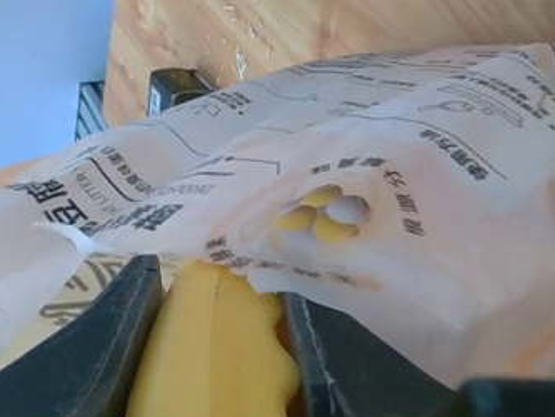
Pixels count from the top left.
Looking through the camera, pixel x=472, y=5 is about 33.4 cm away.
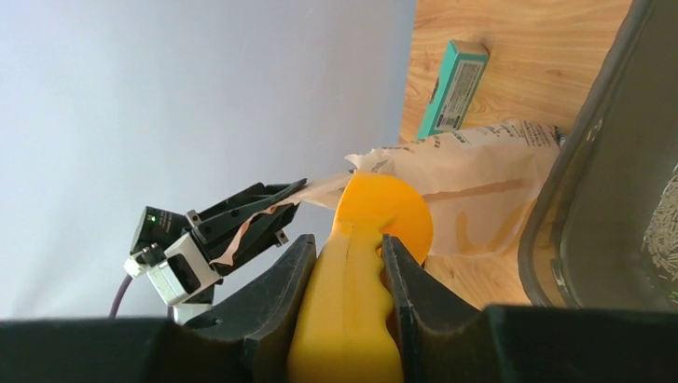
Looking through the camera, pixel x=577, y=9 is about 39.2 cm away.
